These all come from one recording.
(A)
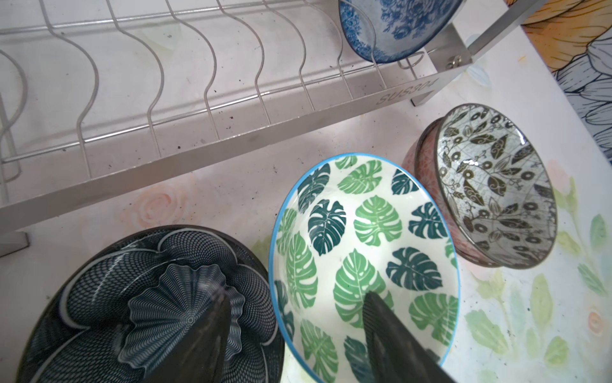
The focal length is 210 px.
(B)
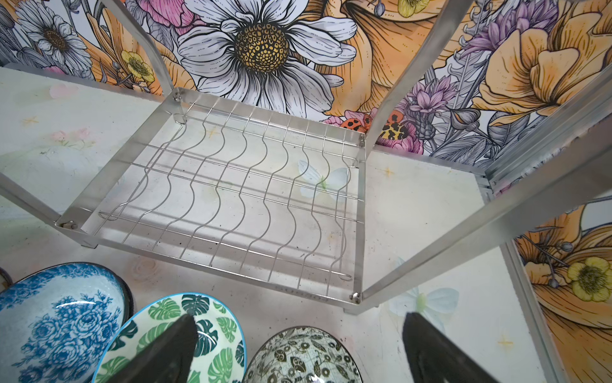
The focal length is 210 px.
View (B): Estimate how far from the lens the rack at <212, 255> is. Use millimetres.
317 mm.
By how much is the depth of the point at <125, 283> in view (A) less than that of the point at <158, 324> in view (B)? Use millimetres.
95 mm.
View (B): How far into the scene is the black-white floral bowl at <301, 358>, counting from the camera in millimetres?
238 mm.
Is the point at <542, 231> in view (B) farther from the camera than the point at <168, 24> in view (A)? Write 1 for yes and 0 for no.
1
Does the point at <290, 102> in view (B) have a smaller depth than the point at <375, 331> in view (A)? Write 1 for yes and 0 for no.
0
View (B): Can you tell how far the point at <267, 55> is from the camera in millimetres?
401 mm.
